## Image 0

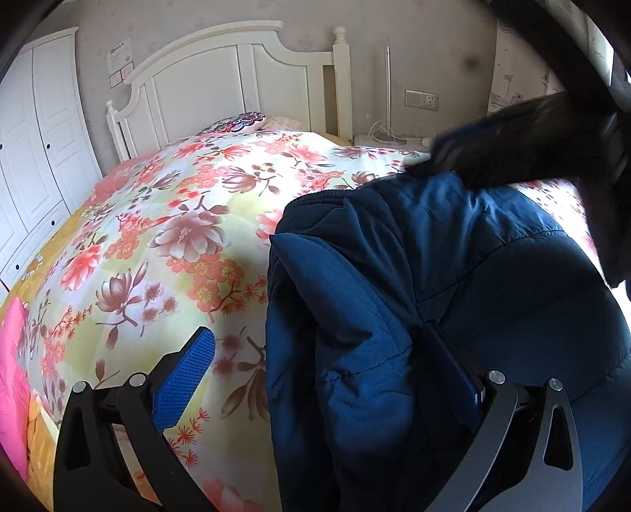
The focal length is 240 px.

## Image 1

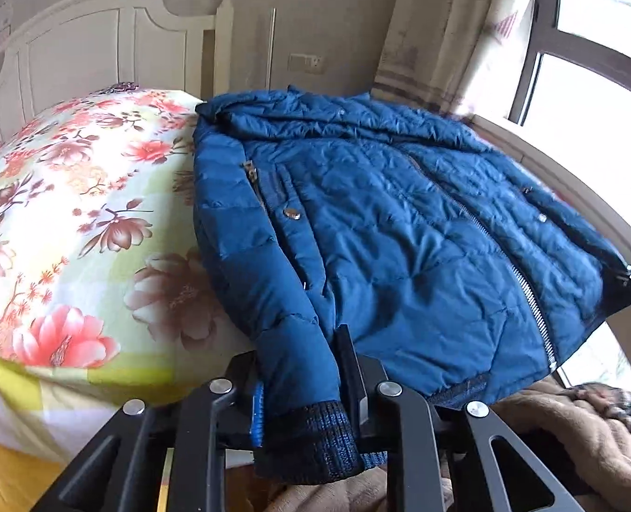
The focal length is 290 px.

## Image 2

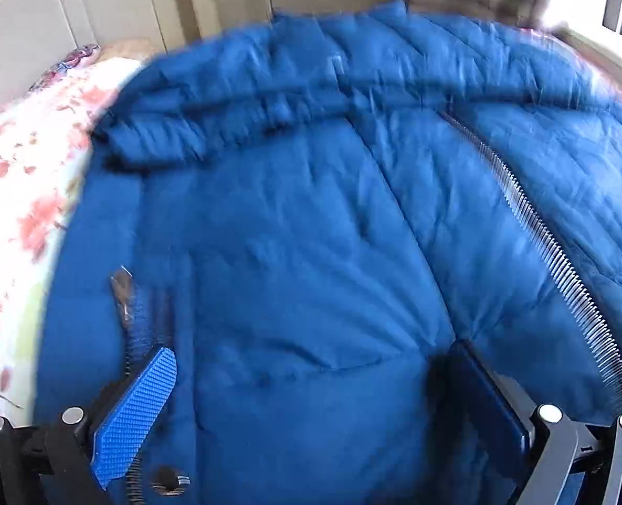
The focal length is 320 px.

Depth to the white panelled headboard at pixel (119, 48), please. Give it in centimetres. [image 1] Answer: 78.0 centimeters, roughly.
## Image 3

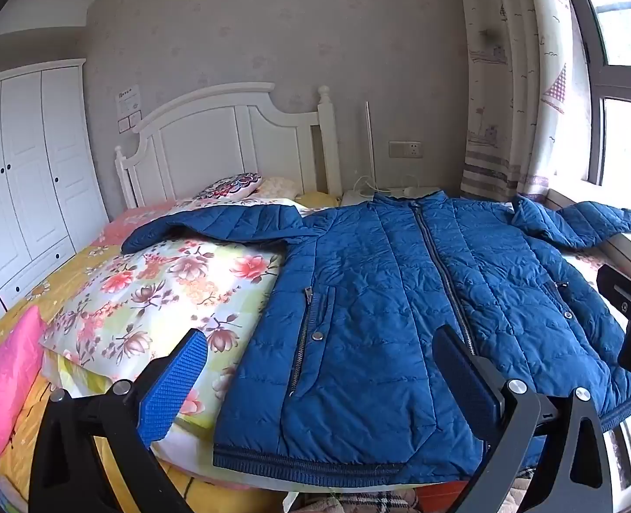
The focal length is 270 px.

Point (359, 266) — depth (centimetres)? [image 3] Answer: The camera is 43.0 centimeters from point (359, 266).
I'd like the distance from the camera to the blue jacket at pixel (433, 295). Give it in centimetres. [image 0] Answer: 11.5 centimeters, roughly.
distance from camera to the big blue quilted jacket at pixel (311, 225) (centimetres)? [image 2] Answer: 13.4 centimeters, roughly.
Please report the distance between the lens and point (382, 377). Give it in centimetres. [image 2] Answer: Point (382, 377) sits about 9.6 centimeters away.
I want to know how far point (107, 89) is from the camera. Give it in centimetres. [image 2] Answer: It's roughly 33.1 centimeters from the lens.
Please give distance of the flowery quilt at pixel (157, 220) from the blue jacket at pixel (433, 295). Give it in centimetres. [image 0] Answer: About 28.4 centimeters apart.
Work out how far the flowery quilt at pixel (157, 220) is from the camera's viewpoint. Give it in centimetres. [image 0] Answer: 23.9 centimeters, roughly.
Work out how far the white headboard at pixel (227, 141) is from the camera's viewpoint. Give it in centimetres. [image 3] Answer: I'd estimate 136.3 centimeters.
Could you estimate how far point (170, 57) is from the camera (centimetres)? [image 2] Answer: Its depth is about 20.4 centimeters.
